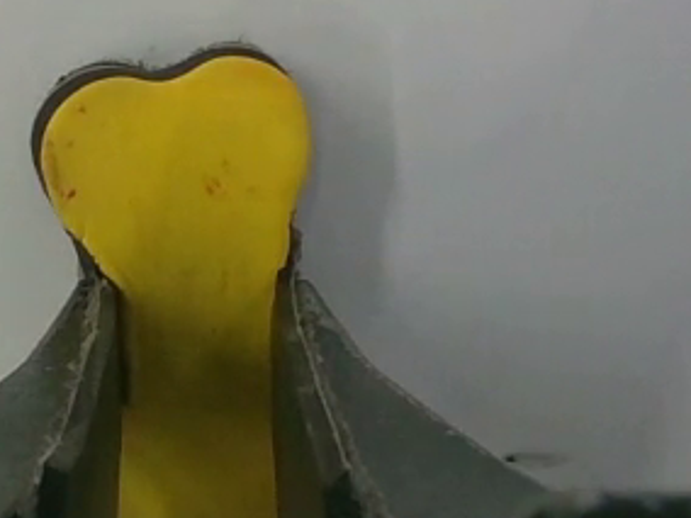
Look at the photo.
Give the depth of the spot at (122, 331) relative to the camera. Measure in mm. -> Approximately 133 millimetres.
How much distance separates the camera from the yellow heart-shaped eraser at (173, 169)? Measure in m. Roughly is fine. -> Roughly 0.14 metres.
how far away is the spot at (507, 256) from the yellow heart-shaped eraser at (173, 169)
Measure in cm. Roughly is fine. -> approx 6 centimetres
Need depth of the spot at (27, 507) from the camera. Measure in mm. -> Somewhere near 71 millimetres.
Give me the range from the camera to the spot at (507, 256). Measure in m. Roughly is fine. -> Roughly 0.17 metres.
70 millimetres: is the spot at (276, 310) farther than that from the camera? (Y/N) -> Y
